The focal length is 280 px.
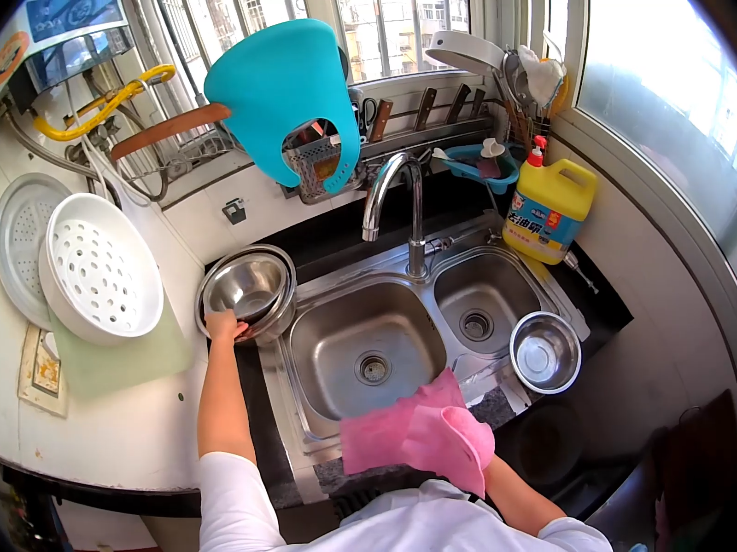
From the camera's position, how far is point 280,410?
0.55 meters

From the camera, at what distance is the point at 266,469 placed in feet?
1.58

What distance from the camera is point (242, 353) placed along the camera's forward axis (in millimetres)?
719

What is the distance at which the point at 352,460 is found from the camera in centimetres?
47.5

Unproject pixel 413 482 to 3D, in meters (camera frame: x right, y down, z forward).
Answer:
(0.097, 0.421, 0.463)

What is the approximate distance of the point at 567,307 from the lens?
615 millimetres

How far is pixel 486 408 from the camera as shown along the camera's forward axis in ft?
1.70

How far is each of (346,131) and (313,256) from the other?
0.41 meters

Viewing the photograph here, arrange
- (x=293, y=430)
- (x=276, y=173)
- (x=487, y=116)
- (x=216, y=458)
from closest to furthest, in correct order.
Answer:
(x=216, y=458)
(x=276, y=173)
(x=293, y=430)
(x=487, y=116)

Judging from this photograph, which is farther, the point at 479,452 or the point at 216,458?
the point at 479,452

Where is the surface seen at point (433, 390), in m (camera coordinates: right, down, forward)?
(0.140, 0.242, 0.557)

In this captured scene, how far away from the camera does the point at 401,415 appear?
522 millimetres

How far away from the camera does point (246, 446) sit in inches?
11.61

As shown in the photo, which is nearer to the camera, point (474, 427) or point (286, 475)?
point (474, 427)

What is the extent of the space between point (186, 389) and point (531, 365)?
2.421 feet

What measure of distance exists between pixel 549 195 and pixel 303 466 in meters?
0.81

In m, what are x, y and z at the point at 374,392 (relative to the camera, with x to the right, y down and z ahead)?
(0.020, 0.330, 0.758)

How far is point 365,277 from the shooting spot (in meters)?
0.76

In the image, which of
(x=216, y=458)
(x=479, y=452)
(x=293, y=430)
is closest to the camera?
(x=216, y=458)

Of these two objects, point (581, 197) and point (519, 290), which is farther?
point (519, 290)

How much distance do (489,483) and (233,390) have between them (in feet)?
1.39

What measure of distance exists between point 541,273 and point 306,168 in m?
0.66

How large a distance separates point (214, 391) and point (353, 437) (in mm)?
291
